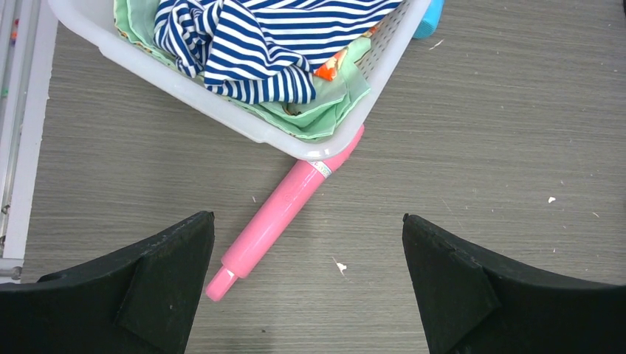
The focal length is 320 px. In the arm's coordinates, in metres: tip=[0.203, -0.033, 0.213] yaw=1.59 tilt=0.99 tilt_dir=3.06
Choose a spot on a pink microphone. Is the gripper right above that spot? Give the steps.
Pink microphone: pixel (284, 214)
Going straight down, the gripper lands at: (285, 215)
Offset right in the image ≈ -0.001 m
Offset up in the image ≈ 0.001 m
Image right, in the arm's axes = (cos(yaw), sin(yaw)) = (cos(1.59), sin(1.59)) = (-0.019, 1.000)
Image up, in the arm's axes = (-sin(yaw), cos(yaw)) = (-1.000, -0.019)
Move = offset right × image right + offset up × image up = -0.001 × (-0.019, 1.000) + 0.001 × (-1.000, -0.019) = (-0.001, -0.001) m
New position = tip + move = (0.203, -0.033) + (-0.001, -0.001) = (0.202, -0.034) m
Distance to move = √((-0.001)² + (-0.001)²) = 0.001 m
Lined up (within 0.02 m)? 0.001 < 0.02, so yes
